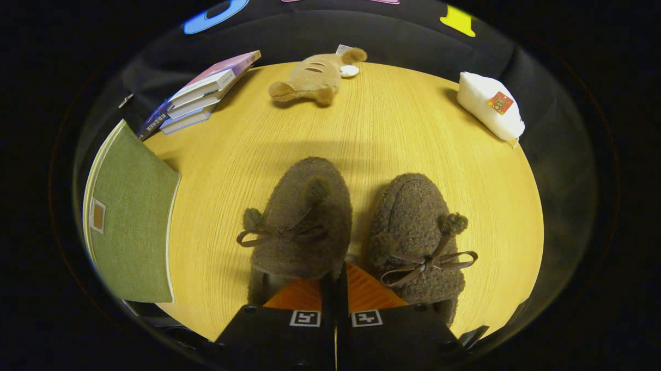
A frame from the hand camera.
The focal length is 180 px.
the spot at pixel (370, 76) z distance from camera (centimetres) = 35.6
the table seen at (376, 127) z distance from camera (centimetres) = 26.4
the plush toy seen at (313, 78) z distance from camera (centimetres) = 25.9
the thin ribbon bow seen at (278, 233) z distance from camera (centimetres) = 12.8
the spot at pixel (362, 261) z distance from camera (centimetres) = 17.2
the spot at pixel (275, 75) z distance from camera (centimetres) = 39.2
